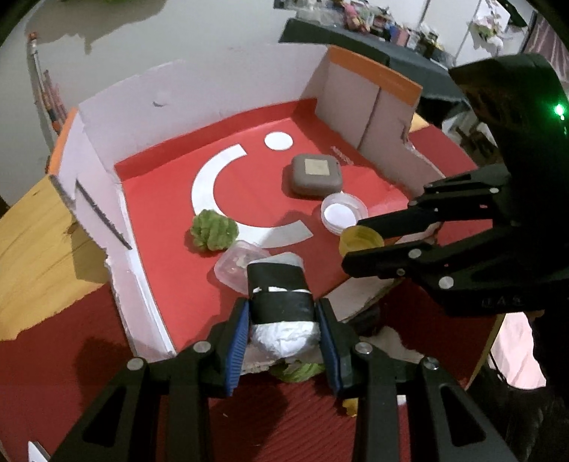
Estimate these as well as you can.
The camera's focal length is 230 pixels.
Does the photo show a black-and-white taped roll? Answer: Yes.
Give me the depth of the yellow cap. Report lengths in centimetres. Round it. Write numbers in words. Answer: Fifteen centimetres.
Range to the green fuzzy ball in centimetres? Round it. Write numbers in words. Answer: Sixteen centimetres.
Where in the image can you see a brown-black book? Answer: Not in this picture.
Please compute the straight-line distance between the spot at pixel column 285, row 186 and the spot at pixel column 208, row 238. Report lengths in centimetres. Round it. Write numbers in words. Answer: Nine centimetres.
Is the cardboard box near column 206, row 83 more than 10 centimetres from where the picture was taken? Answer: Yes.
